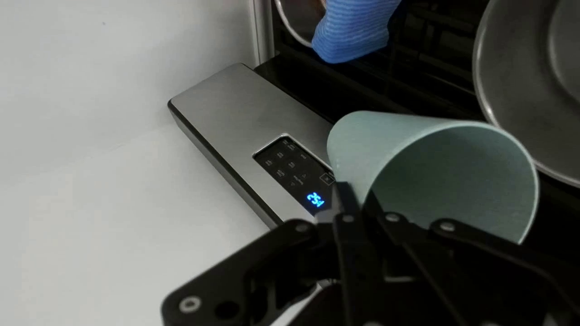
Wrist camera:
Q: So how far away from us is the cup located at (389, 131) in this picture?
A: Around 6.6 in
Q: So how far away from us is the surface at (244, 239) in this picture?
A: Around 19.9 in
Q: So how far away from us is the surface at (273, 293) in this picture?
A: Around 4.2 in
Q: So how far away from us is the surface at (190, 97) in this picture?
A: Around 23.3 in
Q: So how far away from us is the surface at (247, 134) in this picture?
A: Around 20.2 in
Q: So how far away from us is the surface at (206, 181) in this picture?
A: Around 23.1 in
